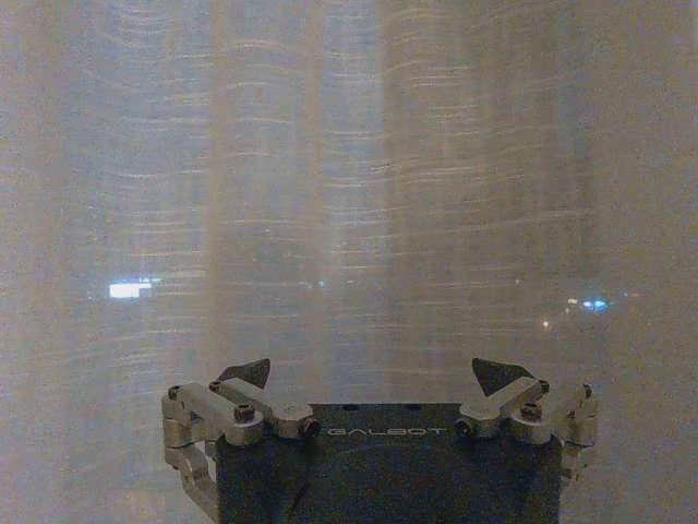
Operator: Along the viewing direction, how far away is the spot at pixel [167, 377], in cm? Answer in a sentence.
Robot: The camera sees the spot at pixel [167, 377] at a depth of 29.0 cm.
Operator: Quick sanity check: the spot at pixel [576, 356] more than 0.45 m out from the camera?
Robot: nope
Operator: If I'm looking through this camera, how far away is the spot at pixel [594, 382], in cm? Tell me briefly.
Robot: The spot at pixel [594, 382] sits 25.9 cm from the camera.
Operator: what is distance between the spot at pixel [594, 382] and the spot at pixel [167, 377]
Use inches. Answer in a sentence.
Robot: The segment joining the spot at pixel [594, 382] and the spot at pixel [167, 377] has a length of 11.7 in.
